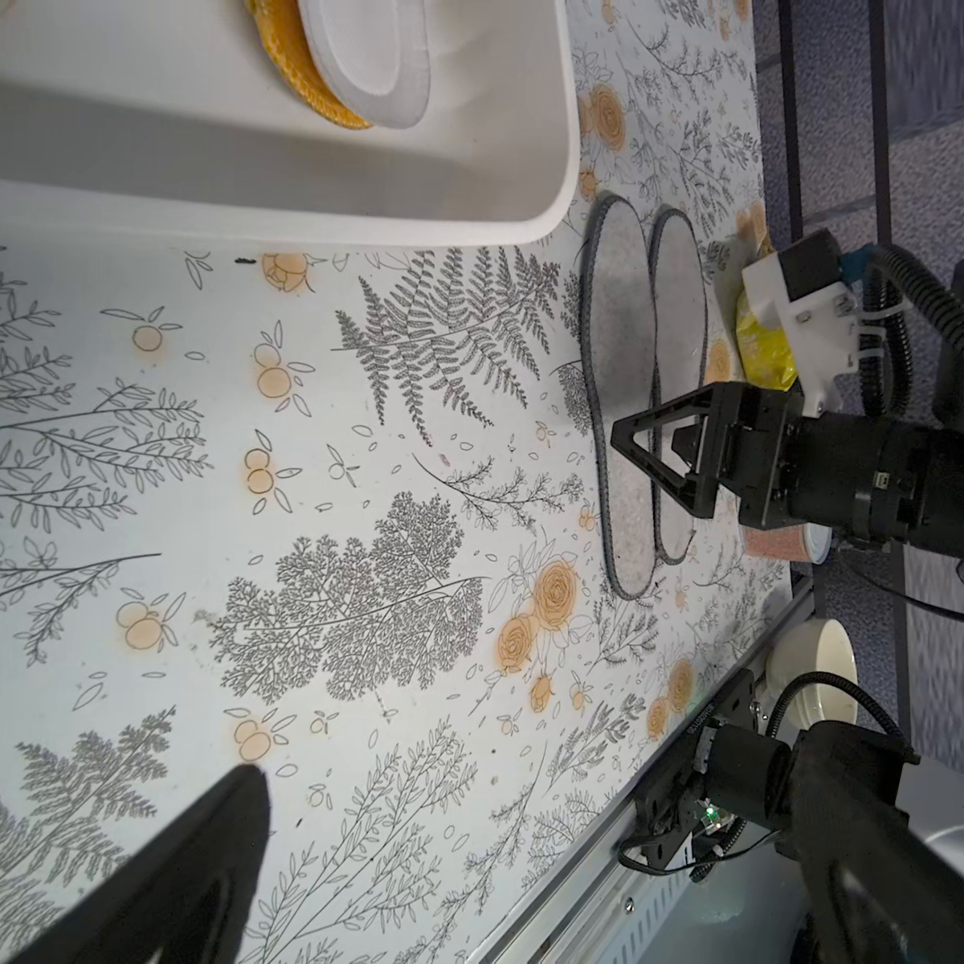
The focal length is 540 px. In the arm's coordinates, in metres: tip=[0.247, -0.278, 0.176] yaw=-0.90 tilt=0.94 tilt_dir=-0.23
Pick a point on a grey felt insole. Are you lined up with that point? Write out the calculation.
Grey felt insole: pixel (615, 266)
Where the gripper would land if it went straight down: (219, 642)
Error right in the picture ~ 0.237 m
Error up in the picture ~ 0.204 m
Picture right, in the arm's axes = (cos(yaw), sin(yaw)) = (cos(-0.90), sin(-0.90)) = (0.622, -0.783)
Picture up, in the arm's axes = (-sin(yaw), cos(yaw)) = (0.783, 0.622)
Move = error right * picture right + error up * picture up = 0.237 * (0.622, -0.783) + 0.204 * (0.783, 0.622) = (0.307, -0.059) m
Target = tip + move = (0.247, -0.278) + (0.307, -0.059) = (0.554, -0.337) m
Length of the move = sqrt(0.307**2 + (-0.059)**2) = 0.313 m
Lined up (within 0.02 m)? 0.313 >= 0.02, so no
